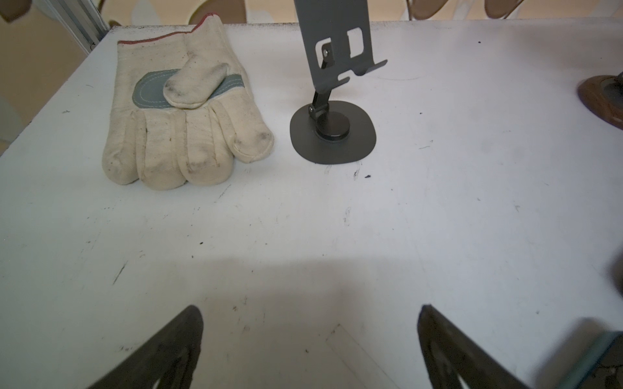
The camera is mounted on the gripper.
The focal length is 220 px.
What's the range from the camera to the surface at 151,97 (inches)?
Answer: 8.5 inches
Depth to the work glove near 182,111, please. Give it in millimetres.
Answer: 203 millimetres
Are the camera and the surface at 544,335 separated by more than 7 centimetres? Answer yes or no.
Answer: yes
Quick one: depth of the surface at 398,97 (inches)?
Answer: 9.4 inches
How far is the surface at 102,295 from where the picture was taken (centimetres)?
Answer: 13.7 centimetres
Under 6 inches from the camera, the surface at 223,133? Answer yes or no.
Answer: no
